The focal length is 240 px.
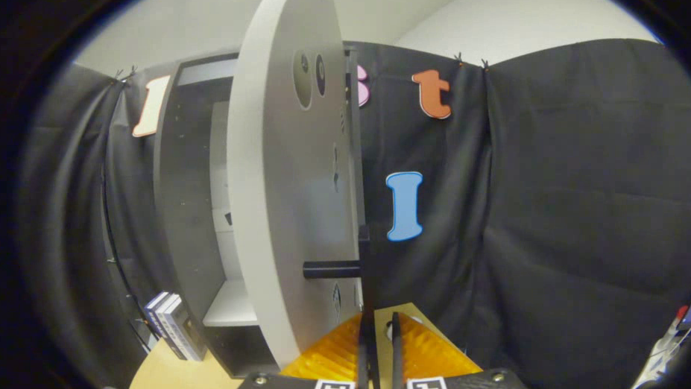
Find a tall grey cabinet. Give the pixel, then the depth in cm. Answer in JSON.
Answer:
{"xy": [186, 188], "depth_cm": 48.8}

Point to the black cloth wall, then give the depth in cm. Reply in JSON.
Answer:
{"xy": [570, 203], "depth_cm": 59.9}

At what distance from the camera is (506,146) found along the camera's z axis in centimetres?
90.2

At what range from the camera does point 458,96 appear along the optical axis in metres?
0.969

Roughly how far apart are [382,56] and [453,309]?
4.994 feet

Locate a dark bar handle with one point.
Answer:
(333, 268)

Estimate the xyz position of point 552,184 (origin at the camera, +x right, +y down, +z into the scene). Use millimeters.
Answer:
(768, -72, 678)

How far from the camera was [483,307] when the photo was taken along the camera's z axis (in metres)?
1.007

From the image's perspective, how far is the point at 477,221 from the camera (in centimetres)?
103.8

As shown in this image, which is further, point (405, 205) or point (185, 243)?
point (405, 205)

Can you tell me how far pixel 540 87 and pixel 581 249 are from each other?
2.473 ft

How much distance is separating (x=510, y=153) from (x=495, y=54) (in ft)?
2.208

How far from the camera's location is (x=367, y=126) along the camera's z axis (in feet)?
3.104

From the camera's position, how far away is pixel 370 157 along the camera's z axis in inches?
37.92

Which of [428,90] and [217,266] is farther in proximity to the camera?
[428,90]

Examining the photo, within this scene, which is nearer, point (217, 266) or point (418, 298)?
point (217, 266)

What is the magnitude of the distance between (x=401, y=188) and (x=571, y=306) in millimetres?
914

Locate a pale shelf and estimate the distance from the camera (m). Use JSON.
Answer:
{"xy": [231, 307], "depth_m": 0.474}

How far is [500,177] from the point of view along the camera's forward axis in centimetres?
94.9

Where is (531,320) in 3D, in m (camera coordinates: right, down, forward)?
(0.797, 0.618, 0.689)

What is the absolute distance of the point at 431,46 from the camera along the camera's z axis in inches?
57.65
